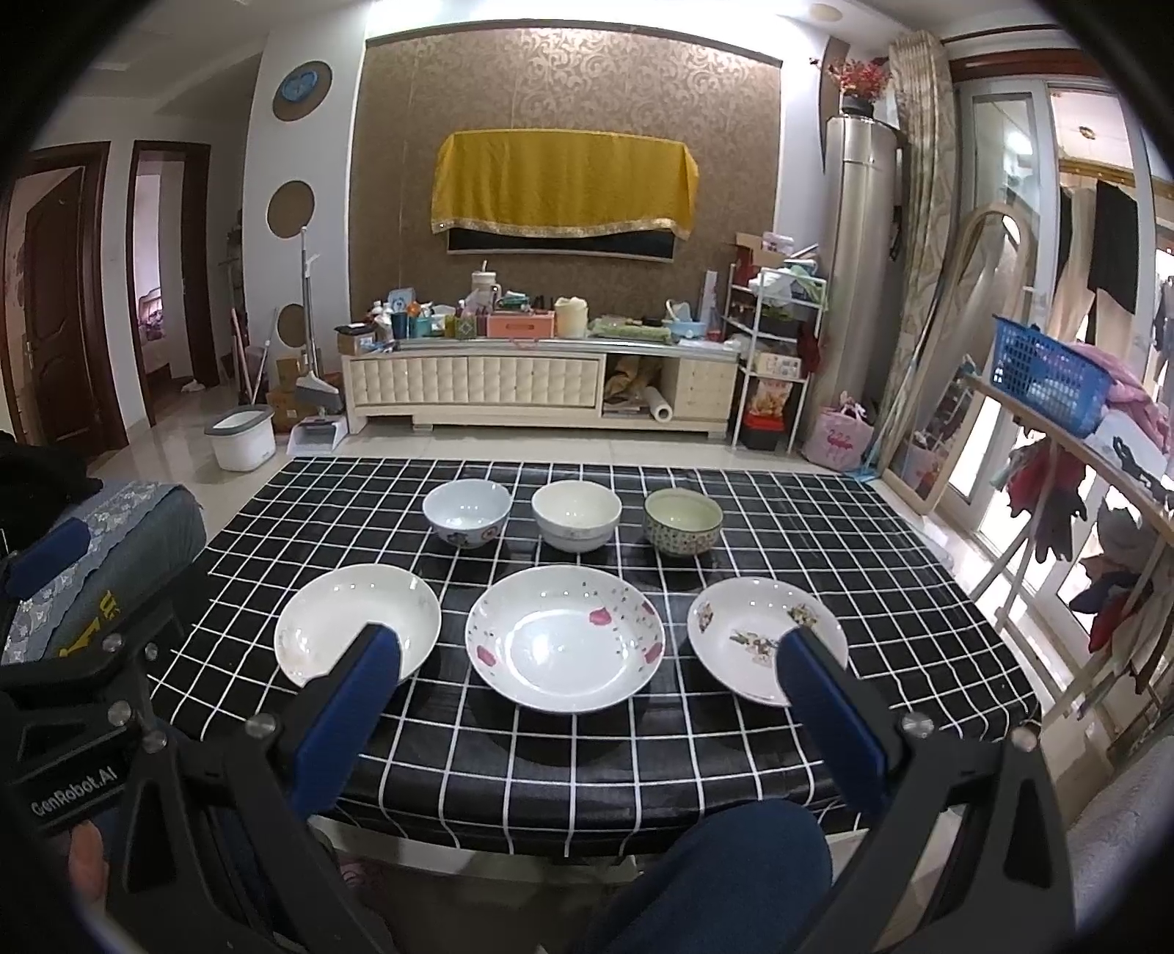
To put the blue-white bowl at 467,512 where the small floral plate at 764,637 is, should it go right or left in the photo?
right
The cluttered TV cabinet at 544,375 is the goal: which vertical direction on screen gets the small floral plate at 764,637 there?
up
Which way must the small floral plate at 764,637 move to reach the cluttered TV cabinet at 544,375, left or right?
left
